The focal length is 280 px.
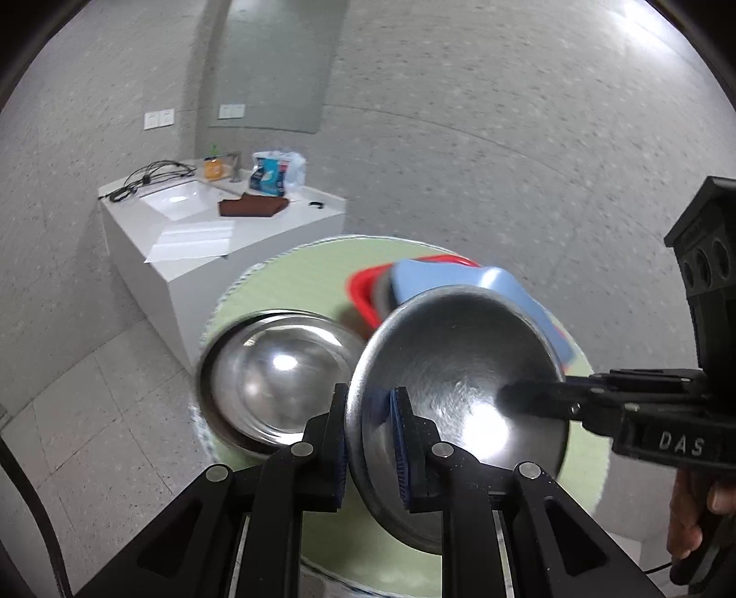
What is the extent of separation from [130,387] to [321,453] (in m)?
1.448

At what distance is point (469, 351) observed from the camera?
5.71 inches

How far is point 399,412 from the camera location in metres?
0.098

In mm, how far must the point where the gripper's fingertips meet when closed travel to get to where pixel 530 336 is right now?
95

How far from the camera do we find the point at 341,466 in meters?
0.075

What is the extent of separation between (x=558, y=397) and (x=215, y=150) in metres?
1.401

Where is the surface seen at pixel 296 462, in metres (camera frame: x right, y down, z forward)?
(-0.019, 0.038, 0.068)

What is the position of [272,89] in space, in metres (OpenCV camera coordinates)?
(-0.329, -0.812, 0.695)

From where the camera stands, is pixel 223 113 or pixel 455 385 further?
pixel 223 113

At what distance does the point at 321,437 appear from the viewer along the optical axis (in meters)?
0.083

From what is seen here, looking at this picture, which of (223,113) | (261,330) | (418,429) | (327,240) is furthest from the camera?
(223,113)

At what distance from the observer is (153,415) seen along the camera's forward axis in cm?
92.5

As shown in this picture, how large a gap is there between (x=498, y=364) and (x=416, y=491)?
10.5 cm

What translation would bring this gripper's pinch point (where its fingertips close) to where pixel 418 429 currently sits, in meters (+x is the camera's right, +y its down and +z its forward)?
(0.018, 0.001, -0.042)

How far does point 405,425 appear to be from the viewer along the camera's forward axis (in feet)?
0.295

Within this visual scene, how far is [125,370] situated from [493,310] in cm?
156.9

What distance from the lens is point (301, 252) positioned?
54.8 centimetres

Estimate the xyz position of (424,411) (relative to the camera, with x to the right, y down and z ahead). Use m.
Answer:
(0.030, 0.046, 0.139)

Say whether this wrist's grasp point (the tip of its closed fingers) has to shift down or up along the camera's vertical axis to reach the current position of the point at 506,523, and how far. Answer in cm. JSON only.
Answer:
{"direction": "down", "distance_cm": 2.1}

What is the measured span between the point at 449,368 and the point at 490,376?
0.086 feet

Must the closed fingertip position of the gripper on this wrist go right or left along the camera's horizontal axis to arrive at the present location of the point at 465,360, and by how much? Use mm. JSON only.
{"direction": "right", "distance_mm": 54}

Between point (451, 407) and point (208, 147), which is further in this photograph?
point (208, 147)

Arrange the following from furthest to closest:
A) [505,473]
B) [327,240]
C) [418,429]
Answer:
[327,240] > [418,429] > [505,473]

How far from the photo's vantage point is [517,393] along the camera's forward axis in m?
0.141

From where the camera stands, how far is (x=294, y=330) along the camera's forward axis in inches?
10.82

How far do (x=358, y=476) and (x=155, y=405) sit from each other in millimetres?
1321

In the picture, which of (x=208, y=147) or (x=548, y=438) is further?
(x=208, y=147)
